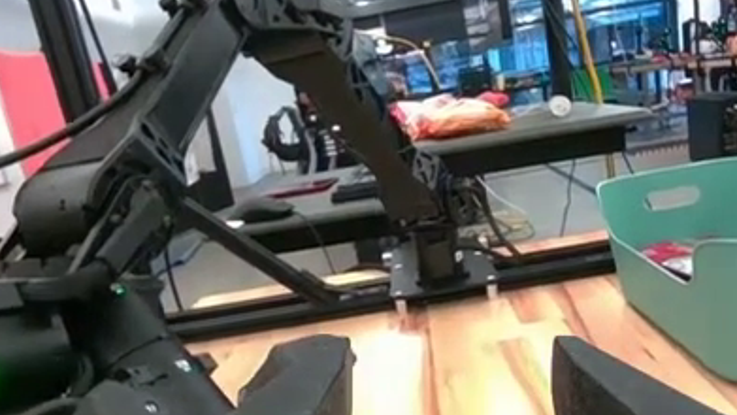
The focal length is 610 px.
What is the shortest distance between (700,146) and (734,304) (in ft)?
14.736

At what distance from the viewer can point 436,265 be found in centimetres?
71.4

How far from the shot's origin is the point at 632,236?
2.018 ft

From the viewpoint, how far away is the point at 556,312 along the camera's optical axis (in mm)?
615

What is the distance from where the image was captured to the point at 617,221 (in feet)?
2.006

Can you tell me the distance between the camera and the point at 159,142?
0.350 m

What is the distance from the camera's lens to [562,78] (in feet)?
4.488

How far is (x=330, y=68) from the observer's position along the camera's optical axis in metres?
0.541

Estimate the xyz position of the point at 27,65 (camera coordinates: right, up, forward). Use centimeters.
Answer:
(-216.4, 89.8, 404.4)

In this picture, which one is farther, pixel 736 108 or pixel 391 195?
pixel 736 108

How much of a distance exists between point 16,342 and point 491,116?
85.8 centimetres

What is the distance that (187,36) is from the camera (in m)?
0.400

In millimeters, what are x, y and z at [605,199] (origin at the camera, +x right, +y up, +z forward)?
(241, 9, 610)

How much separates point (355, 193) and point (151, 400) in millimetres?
821

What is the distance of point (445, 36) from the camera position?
474.4cm

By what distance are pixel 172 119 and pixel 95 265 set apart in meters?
0.105

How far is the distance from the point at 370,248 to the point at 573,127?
38.3 centimetres

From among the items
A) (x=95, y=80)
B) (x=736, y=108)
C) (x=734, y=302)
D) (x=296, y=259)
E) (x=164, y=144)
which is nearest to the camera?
(x=164, y=144)

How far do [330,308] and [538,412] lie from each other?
1.069 feet

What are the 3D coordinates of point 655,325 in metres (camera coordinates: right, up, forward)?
(0.264, -0.108, 0.541)

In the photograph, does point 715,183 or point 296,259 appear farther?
point 296,259

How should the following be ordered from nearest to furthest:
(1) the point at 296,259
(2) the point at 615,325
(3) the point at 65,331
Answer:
(3) the point at 65,331 → (2) the point at 615,325 → (1) the point at 296,259

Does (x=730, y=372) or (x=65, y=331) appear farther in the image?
(x=730, y=372)
